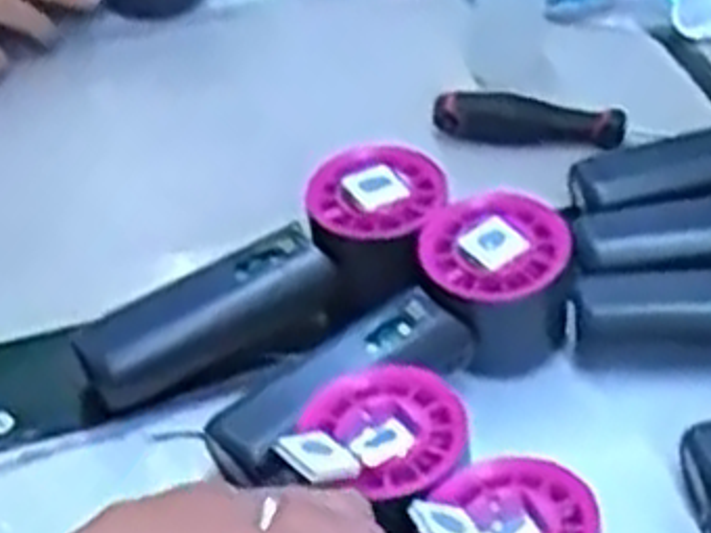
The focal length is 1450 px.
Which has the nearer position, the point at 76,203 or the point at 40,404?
the point at 40,404

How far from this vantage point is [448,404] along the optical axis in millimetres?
491

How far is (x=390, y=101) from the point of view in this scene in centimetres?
70.7

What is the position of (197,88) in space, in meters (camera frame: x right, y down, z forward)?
(-0.079, -0.089, 0.740)

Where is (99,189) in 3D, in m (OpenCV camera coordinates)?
(-0.120, -0.036, 0.697)

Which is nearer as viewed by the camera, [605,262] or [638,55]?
[605,262]

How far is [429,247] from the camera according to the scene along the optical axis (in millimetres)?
564

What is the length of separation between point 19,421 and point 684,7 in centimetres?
41.3

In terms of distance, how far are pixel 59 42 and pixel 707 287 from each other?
36.3 centimetres

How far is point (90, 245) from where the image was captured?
66.9 cm

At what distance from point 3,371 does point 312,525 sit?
266 mm

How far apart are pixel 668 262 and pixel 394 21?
263 millimetres

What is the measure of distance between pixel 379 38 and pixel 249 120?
0.306 feet

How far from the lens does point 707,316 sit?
1.844 ft

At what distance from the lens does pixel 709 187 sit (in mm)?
614

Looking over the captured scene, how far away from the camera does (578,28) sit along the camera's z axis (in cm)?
76.0

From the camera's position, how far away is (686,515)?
50.9 cm

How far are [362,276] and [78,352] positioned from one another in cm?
11.4

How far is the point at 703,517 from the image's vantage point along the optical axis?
49.0 cm

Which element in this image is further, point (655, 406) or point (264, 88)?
point (264, 88)

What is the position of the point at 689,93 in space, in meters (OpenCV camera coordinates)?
(0.170, -0.089, 0.729)
